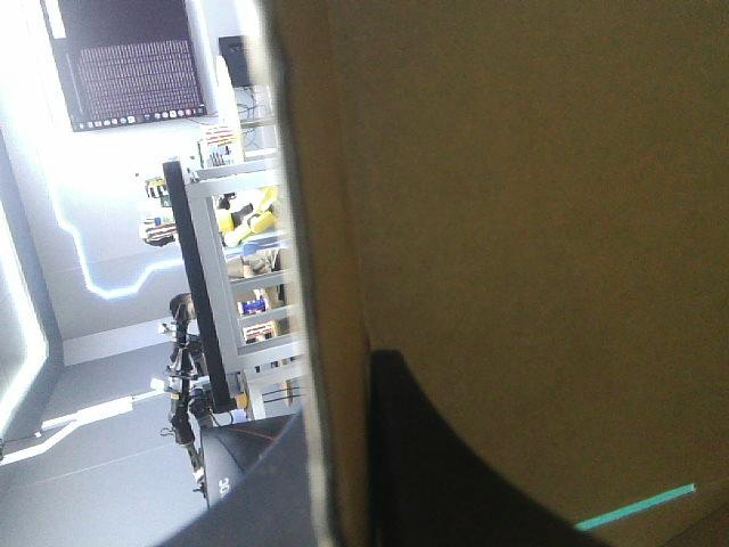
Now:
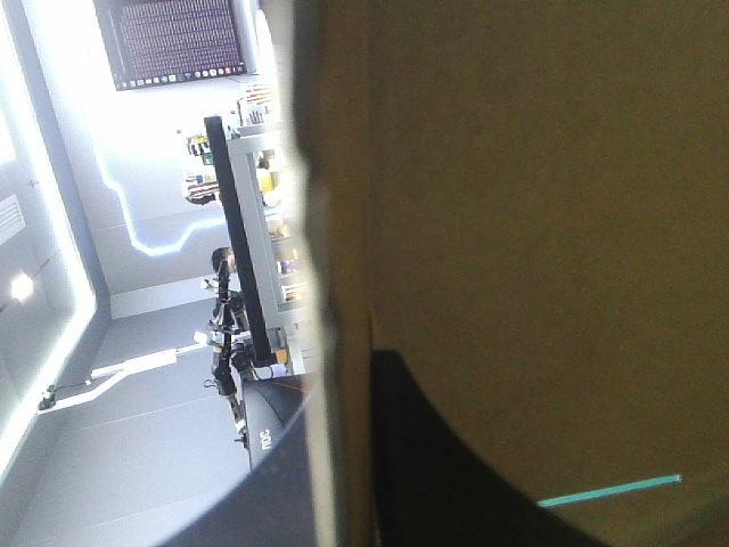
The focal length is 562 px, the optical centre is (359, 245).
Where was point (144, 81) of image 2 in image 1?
[101, 122]
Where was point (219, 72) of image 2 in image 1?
[179, 113]
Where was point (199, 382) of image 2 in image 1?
[156, 431]
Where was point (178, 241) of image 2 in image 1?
[135, 283]
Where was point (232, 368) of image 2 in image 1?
[190, 415]
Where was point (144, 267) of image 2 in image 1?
[99, 310]
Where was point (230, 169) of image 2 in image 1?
[189, 212]
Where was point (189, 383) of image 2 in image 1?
[145, 432]
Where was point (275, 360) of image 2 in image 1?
[234, 405]
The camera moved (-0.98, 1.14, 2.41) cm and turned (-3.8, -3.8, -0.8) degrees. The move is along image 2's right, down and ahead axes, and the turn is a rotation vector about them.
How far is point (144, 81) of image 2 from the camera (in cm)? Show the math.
Same point in image 1: (101, 122)
Lens distortion: small
Corrected for the turn = (101, 122) rotated by (3.8, 3.8, 0.8) degrees = (143, 83)
Disparity in y = 83 - 81 = 2 px, too small to triangulate
Depth ≈ 406.8 cm
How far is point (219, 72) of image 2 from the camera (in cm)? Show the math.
Same point in image 1: (179, 113)
Lens distortion: small
Corrected for the turn = (179, 113) rotated by (3.8, 3.8, 0.8) degrees = (219, 74)
Disparity in y = 74 - 72 = 2 px, too small to triangulate
Depth ≈ 419.1 cm
